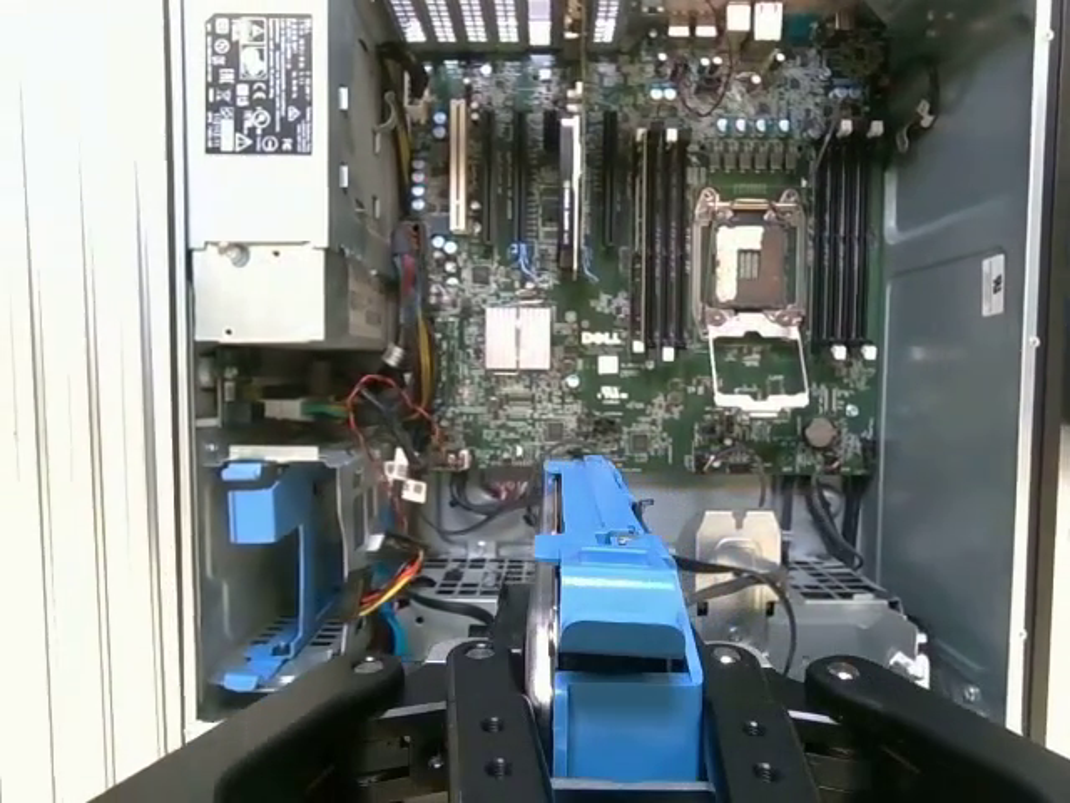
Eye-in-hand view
Can I get the width of the motherboard? Give it in m.
Answer:
roughly 0.309 m
